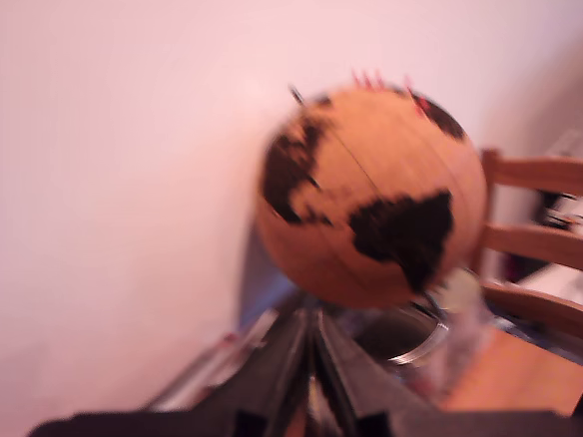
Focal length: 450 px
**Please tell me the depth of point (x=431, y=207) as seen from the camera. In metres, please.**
Somewhere near 0.393 m.

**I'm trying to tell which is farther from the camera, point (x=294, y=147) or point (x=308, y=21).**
Point (x=308, y=21).

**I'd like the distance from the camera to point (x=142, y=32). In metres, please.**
That's 0.409 m.

